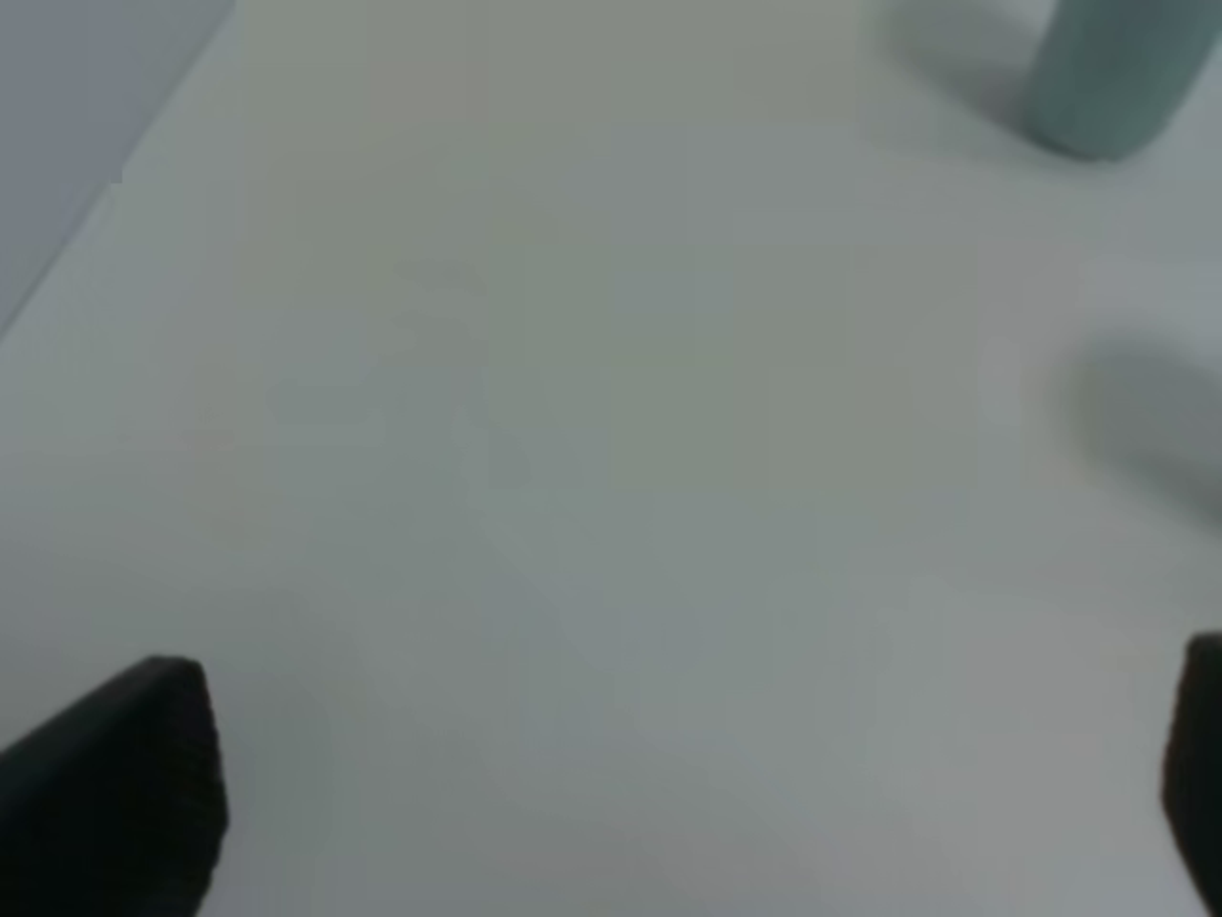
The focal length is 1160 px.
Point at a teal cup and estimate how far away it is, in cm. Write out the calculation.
Position in the image: (1121, 62)
Edge pixels: (1030, 80), (1194, 80)
Size in pixels = 1194 - 1030 = 164 px
Physical size ~ 6.2 cm
Depth = focal length * physical size / size in pixels = 1160 * 6.2 / 164 = 43.9 cm
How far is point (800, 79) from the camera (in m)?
0.491
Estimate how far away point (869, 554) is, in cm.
34.1
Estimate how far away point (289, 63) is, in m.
0.487
